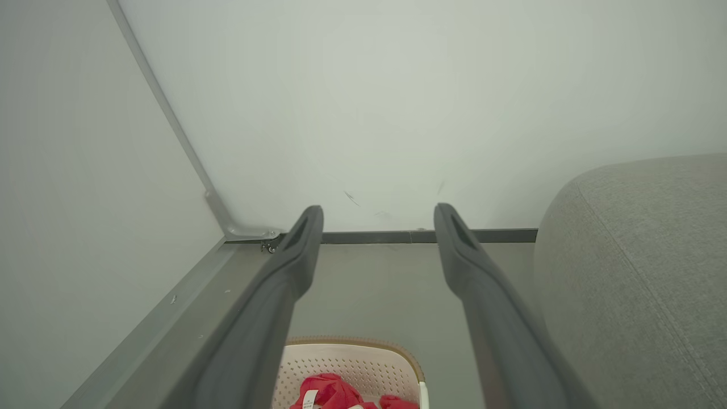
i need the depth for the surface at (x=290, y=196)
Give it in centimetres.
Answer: Somewhere near 89.3 centimetres.
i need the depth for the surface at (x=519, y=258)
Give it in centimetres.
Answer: Somewhere near 73.5 centimetres.
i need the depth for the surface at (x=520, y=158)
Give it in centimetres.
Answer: Somewhere near 64.1 centimetres.
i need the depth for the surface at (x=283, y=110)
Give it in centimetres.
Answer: Somewhere near 72.9 centimetres.
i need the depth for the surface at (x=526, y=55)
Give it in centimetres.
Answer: Somewhere near 52.6 centimetres.
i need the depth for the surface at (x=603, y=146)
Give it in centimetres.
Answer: Somewhere near 58.2 centimetres.
